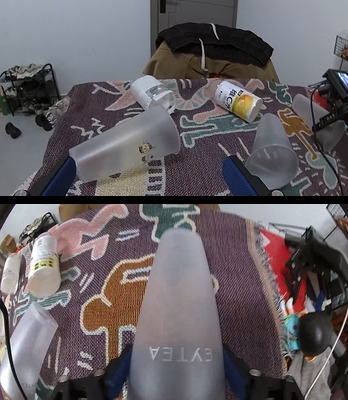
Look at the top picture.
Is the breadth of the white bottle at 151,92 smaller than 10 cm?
yes

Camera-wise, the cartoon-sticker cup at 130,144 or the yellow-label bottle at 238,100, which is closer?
the cartoon-sticker cup

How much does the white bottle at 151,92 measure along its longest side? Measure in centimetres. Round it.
11 cm

